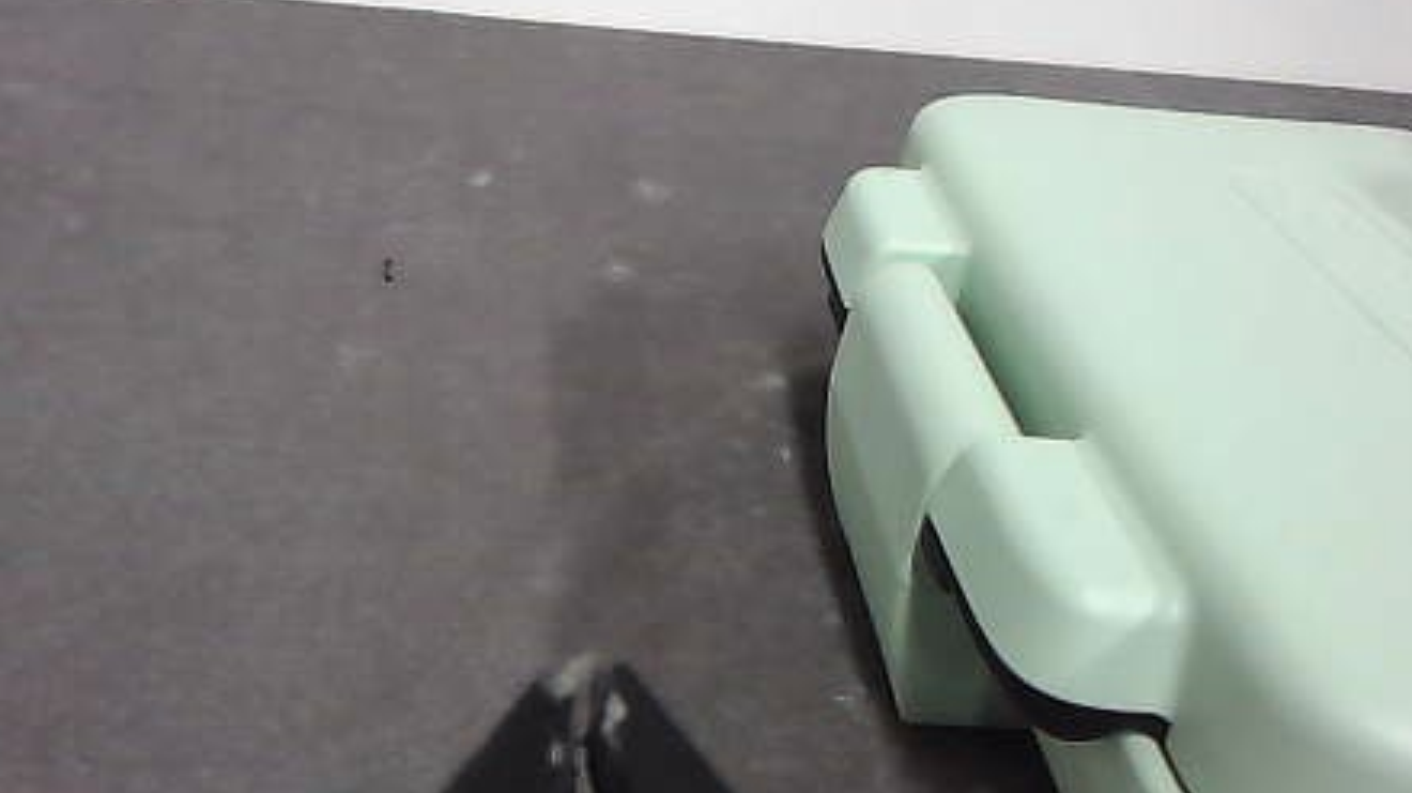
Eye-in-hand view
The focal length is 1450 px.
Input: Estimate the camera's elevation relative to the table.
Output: 21.4 centimeters.
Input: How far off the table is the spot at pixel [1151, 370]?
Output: 8.7 centimeters.
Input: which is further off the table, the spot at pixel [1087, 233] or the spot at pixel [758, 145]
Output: The spot at pixel [1087, 233].
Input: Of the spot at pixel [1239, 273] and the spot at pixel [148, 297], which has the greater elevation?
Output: The spot at pixel [1239, 273].
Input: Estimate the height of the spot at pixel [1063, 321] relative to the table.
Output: 8.4 centimeters.
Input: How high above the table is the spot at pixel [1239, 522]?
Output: 8.6 centimeters.
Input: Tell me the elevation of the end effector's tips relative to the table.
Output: 12.7 centimeters.
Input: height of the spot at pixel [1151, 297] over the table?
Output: 8.7 centimeters.
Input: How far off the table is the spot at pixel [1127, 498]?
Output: 7.9 centimeters.
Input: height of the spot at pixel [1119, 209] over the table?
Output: 8.7 centimeters.
